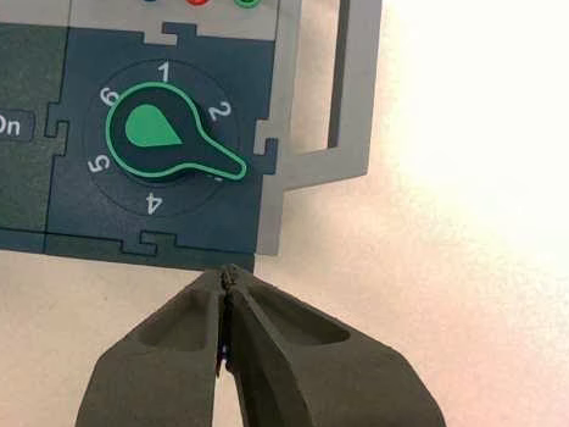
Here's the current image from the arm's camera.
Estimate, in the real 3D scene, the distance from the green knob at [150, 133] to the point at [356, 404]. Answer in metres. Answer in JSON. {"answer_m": 0.168}
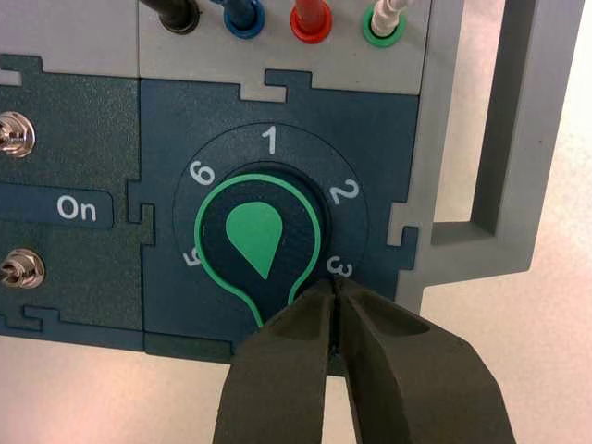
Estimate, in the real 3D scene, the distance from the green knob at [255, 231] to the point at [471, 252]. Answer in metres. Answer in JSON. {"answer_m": 0.079}
